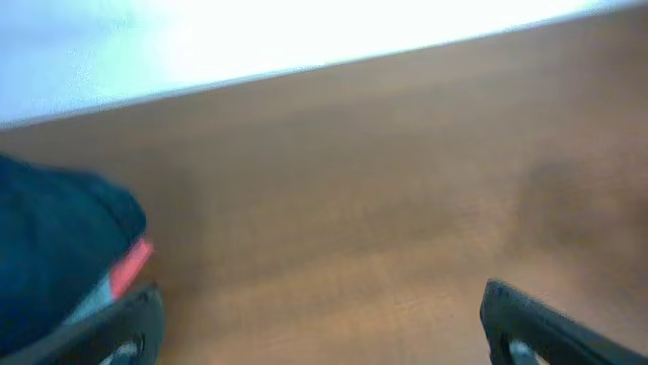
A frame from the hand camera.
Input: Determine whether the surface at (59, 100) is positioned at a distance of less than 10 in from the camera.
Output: no
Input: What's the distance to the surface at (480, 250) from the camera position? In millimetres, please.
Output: 333
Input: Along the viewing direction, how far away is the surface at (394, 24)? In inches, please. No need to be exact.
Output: 24
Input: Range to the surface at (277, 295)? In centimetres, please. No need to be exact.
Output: 32
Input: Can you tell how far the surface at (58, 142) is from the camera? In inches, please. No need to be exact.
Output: 20
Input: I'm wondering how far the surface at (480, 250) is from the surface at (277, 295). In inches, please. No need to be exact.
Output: 8
